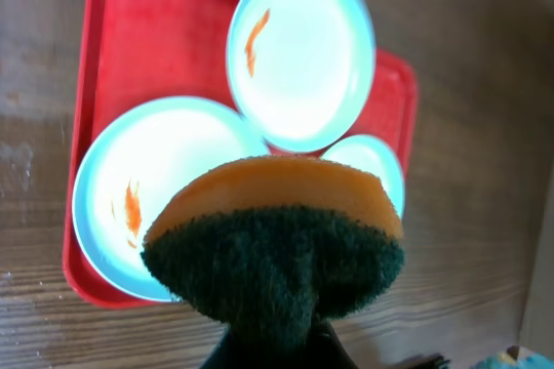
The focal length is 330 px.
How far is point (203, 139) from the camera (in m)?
0.316
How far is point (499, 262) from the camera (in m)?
0.733
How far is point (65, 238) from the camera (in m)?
0.265
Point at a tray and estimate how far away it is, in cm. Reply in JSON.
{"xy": [154, 40], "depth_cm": 28.5}
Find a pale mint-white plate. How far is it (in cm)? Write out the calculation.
Pixel: (174, 137)
Endpoints: (101, 275), (210, 100)
Size in pixels = √((210 − 101)² + (275 − 100)²) = 206 px
True size ≈ 17.7 cm
Distance = focal length × true size / size in pixels = 330 × 17.7 / 206 = 28.4 cm
